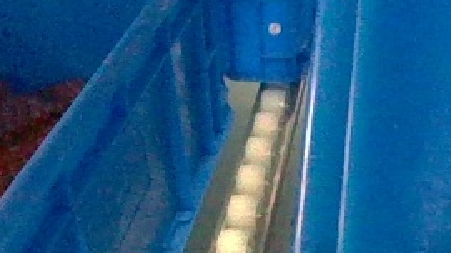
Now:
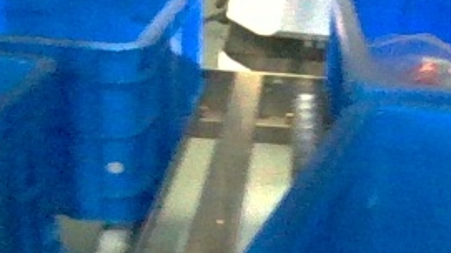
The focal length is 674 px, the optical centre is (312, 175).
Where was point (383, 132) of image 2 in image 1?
out of view
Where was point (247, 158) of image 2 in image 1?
hidden
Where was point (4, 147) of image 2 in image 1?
[188, 16]
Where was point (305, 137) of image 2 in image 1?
out of view
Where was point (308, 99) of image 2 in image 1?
out of view
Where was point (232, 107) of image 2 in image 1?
out of view
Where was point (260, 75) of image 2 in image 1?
out of view
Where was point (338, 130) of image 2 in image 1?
out of view
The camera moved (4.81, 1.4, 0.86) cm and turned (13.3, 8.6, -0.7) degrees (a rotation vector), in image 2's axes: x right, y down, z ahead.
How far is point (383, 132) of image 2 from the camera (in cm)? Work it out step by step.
Match in image 1: out of view, so can't triangulate
Depth ≈ 46.5 cm
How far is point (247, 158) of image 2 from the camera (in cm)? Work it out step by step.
Match in image 1: hidden, so can't triangulate
Depth ≈ 72.0 cm
